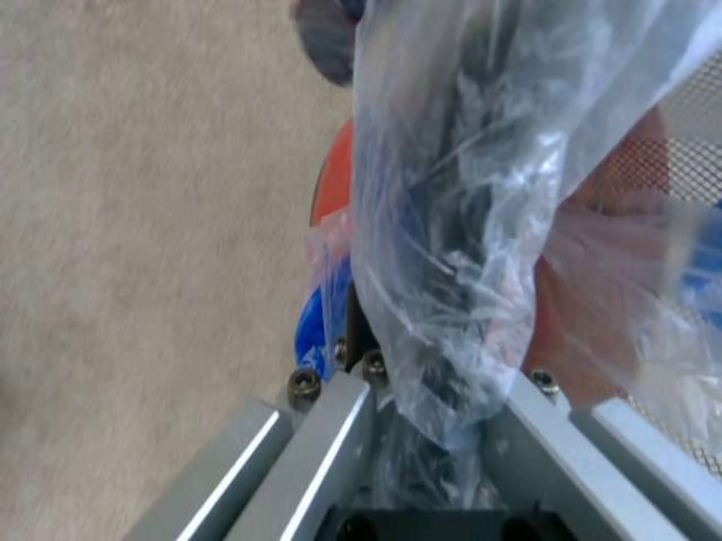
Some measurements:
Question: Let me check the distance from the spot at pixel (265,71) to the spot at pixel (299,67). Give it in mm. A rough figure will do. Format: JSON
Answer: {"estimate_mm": 43}

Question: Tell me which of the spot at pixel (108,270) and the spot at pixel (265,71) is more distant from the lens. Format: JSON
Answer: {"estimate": "spot at pixel (265,71)"}

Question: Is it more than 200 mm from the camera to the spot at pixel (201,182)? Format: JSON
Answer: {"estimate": true}

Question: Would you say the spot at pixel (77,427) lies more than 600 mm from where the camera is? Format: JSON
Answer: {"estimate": false}

